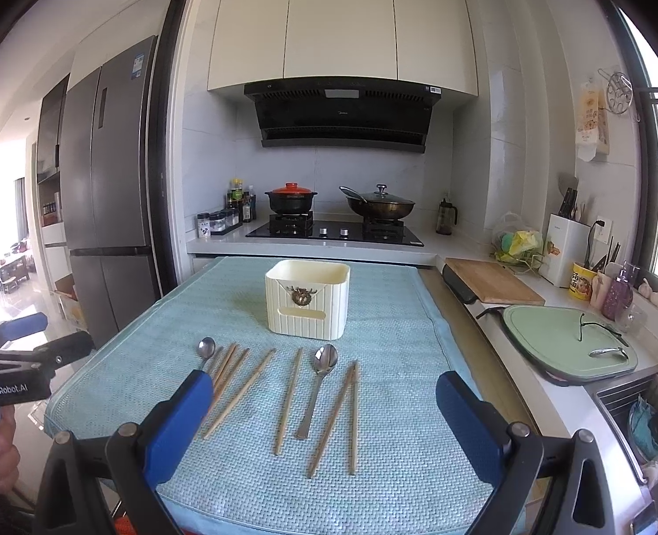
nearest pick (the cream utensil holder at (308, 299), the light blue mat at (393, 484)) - the light blue mat
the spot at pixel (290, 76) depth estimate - 97cm
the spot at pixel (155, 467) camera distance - 5cm
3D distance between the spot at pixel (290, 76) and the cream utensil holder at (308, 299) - 102cm
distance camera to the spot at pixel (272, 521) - 19cm
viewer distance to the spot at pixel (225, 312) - 63cm
